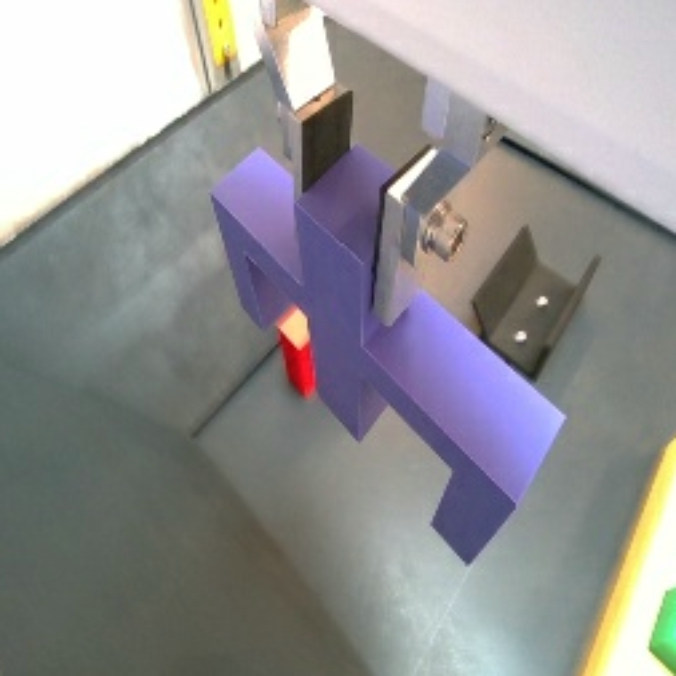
nearer to lens (point (126, 479) / point (410, 292))	point (410, 292)
nearer to lens (point (500, 100) / point (530, 193))	point (500, 100)
nearer to lens (point (279, 36) / point (145, 209))	point (279, 36)
measured depth of point (20, 255)	36 cm
